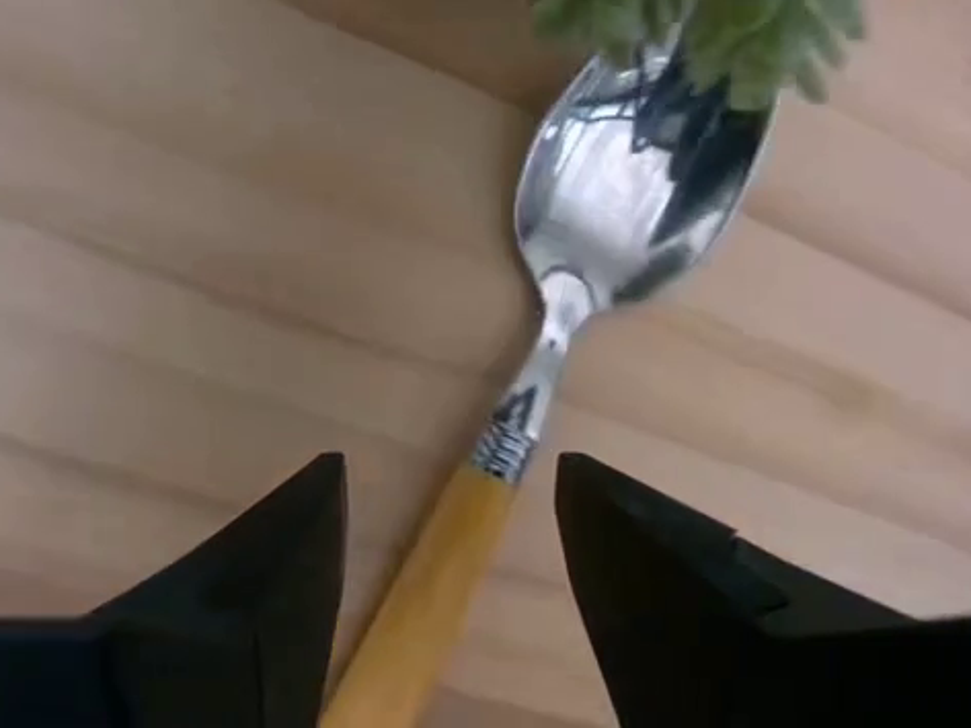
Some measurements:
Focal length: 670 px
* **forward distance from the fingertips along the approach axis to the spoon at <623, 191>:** 3.5 cm
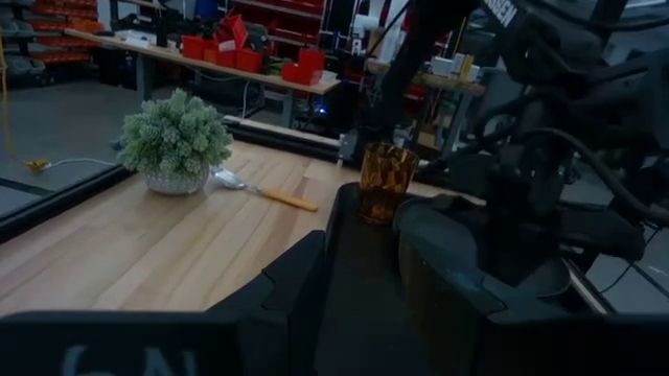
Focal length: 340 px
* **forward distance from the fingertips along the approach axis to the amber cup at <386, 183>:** 39.9 cm
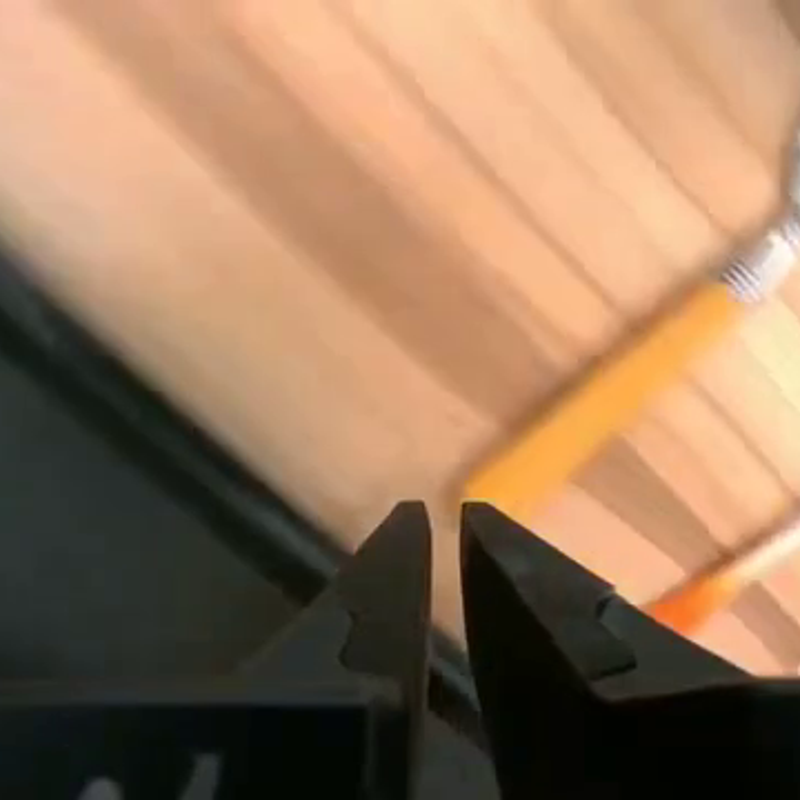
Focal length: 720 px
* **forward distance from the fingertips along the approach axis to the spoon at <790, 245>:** 11.8 cm
